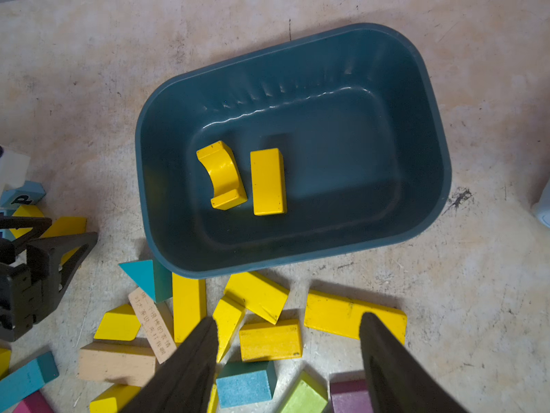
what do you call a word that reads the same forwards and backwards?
it's called a palindrome.
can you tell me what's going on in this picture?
a dark teal bin with a couple of yellow blocks inside sits on a worn, pale surface, with more colorful blocks scattered around it and dark gripper parts at the edges.
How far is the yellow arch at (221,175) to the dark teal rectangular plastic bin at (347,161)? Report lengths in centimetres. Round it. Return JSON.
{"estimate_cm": 13}
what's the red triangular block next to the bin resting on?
the triangular block is teal, not red, and it's on the pale surface
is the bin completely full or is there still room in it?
there's still plenty of room in it.
